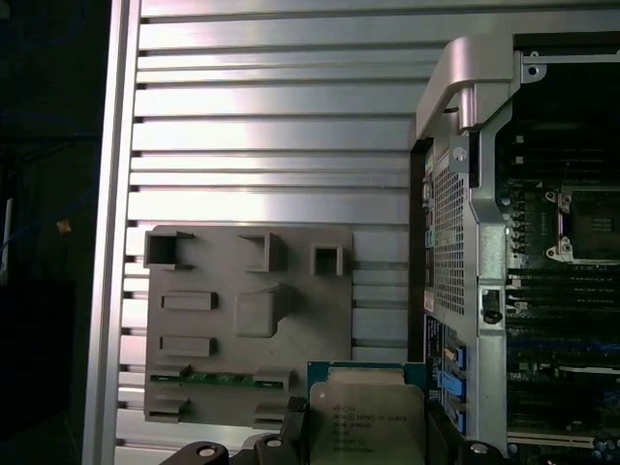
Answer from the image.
distance camera pixel 312,209
(in centimetres) Answer in JSON.
Answer: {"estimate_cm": 40.9}
distance camera pixel 357,53
(in centimetres) Answer in JSON.
Answer: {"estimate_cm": 41.6}
distance camera pixel 530,26
(in centimetres) Answer in JSON.
Answer: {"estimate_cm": 40.0}
distance camera pixel 522,325
(in centimetres) Answer in JSON.
Answer: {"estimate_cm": 36.1}
distance camera pixel 89,70
(in centimetres) Answer in JSON.
Answer: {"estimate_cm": 133.7}
distance camera pixel 43,255
(in centimetres) Answer in JSON.
Answer: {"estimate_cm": 131.0}
